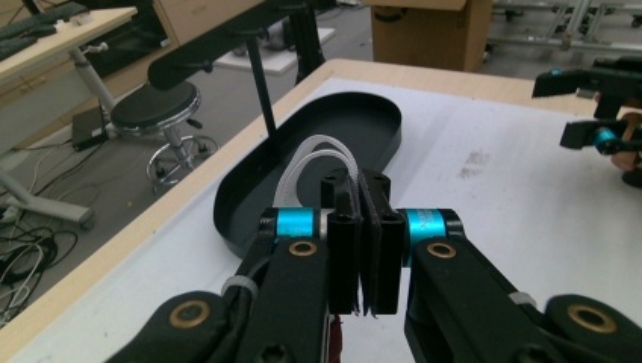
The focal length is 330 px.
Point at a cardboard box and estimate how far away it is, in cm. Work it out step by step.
Pixel: (429, 32)
Endpoints: (373, 35), (486, 35)
Apparent span = 486 - 373 = 113 px
Real span ~ 56.0 cm
Distance = focal length * real span / apparent span = 330 * 56.0 / 113 = 163.5 cm
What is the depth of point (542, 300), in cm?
26.4
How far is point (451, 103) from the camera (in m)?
0.482
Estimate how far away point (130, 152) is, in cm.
174.2
